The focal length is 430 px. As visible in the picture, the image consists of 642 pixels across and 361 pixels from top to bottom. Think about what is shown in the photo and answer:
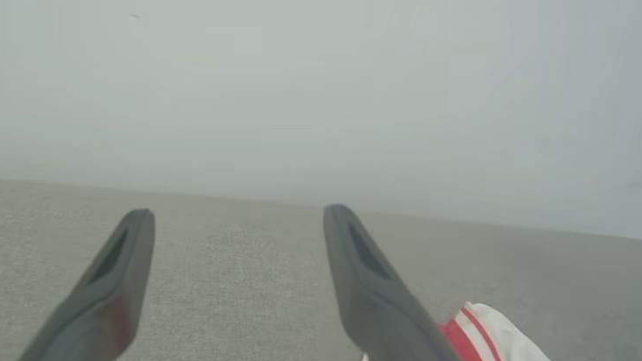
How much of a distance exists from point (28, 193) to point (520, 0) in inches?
26.13

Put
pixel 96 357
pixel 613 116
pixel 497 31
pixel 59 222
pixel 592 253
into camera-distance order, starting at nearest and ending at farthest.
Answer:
pixel 96 357 → pixel 59 222 → pixel 592 253 → pixel 497 31 → pixel 613 116

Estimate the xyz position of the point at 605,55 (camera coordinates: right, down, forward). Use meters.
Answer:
(0.417, -0.185, 0.689)

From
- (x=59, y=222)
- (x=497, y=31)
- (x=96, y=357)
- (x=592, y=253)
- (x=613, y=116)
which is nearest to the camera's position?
(x=96, y=357)

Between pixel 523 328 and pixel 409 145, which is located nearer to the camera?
pixel 523 328

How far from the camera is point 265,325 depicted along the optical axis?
308 mm

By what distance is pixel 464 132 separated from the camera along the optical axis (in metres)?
0.70

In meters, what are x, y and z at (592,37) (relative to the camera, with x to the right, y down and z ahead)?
(0.389, -0.207, 0.672)

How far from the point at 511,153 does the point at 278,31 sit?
0.42 m

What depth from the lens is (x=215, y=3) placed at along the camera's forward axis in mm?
540

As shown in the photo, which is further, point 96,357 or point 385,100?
point 385,100

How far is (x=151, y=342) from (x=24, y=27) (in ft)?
1.52

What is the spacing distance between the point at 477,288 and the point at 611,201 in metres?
0.55

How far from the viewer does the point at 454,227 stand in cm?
53.1

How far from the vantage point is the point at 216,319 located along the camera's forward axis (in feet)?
0.99

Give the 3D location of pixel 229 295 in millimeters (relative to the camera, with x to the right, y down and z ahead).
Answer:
(-71, 90, 326)

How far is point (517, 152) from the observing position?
73.3 cm

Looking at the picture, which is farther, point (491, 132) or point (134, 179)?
point (491, 132)

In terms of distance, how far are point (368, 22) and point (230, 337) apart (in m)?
0.46

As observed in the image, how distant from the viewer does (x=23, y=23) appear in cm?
49.7

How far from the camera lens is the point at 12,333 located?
0.25 metres

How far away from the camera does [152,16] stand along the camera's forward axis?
529 mm

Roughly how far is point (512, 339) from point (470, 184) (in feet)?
1.56
